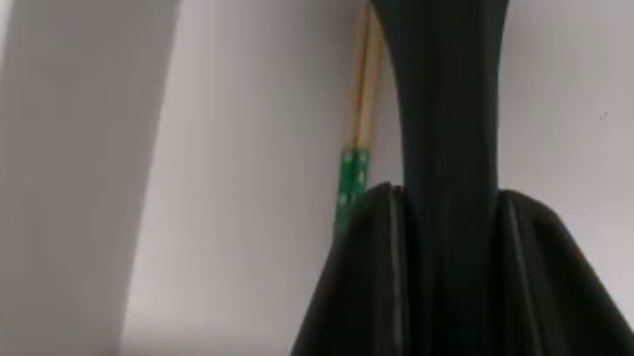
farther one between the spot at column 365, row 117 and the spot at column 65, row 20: spot at column 365, row 117
